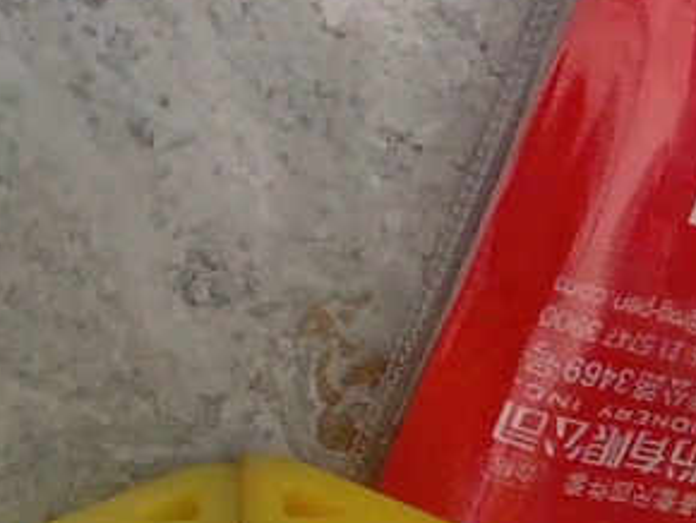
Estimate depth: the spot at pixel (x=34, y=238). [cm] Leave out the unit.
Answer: 7.5
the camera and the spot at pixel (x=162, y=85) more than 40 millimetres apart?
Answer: Yes.
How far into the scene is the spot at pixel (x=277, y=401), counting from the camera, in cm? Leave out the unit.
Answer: 9.2
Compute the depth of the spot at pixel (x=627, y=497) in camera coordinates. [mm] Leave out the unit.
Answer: 104
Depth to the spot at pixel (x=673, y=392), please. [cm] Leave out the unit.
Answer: 10.1
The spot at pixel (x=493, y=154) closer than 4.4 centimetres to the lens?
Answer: No.
